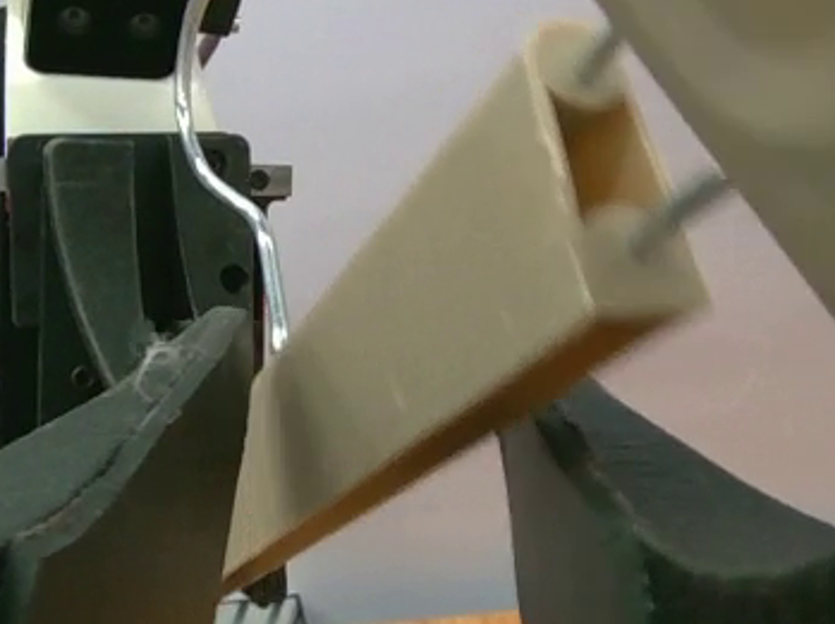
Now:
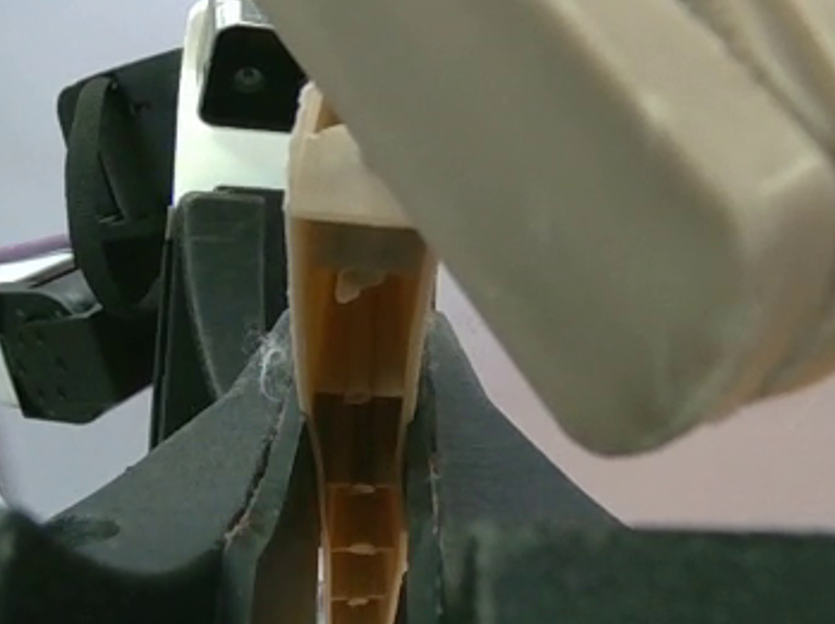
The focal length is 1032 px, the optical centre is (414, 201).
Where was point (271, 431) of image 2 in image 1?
on the gripper
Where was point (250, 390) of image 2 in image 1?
on the gripper
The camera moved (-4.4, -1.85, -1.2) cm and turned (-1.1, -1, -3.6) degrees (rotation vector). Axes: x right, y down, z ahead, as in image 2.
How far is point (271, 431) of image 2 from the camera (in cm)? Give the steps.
Same point in image 1: it moves with the camera, so can't triangulate
Depth by eye ≈ 9.8 cm
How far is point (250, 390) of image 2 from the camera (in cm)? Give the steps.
Same point in image 1: it moves with the camera, so can't triangulate
Depth by eye ≈ 10.9 cm
